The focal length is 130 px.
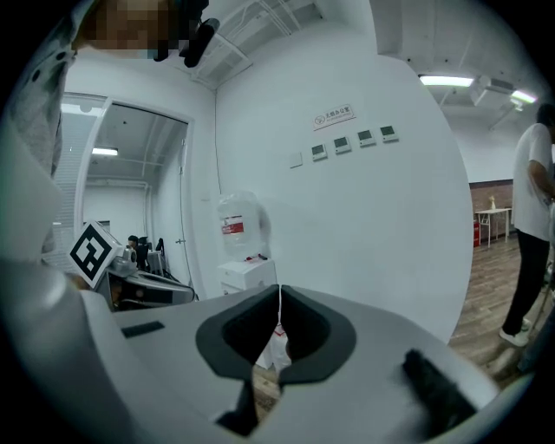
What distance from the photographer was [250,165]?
1005 millimetres

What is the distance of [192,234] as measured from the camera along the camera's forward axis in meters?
1.128

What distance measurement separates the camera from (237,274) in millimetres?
702

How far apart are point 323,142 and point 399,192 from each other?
50.0cm

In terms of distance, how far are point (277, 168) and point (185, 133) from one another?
4.219 ft

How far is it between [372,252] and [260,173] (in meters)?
0.895

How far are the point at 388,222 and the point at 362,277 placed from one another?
322 millimetres

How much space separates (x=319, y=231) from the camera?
740 millimetres

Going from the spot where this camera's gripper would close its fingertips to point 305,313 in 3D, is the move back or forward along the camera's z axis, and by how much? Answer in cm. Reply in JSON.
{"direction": "back", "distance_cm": 3.2}

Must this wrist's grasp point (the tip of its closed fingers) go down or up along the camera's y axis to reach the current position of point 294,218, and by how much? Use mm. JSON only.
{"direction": "up", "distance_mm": 67}

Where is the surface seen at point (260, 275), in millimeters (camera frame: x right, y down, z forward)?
(-117, 337, 776)

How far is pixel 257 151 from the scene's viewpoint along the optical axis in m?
0.964

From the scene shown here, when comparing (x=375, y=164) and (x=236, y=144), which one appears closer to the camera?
(x=375, y=164)

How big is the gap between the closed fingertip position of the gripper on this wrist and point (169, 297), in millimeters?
161

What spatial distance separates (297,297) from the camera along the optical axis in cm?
8.5

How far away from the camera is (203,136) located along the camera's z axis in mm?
1269

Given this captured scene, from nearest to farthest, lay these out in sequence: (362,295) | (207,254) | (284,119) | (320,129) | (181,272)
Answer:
(362,295)
(320,129)
(284,119)
(207,254)
(181,272)

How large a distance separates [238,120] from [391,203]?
57.24 inches

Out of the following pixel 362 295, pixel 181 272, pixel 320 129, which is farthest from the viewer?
pixel 181 272

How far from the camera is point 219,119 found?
1262 mm

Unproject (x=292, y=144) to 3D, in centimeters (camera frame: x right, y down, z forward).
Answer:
(8.9, -51.6, 80.1)

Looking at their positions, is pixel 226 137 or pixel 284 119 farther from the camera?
pixel 226 137

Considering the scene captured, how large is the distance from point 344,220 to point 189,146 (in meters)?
1.644

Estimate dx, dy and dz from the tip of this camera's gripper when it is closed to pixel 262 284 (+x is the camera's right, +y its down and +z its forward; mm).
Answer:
(-101, 346, 673)

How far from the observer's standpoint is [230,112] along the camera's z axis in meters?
1.159

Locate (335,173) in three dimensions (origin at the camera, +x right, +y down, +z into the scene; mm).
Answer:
(312, -266, 677)
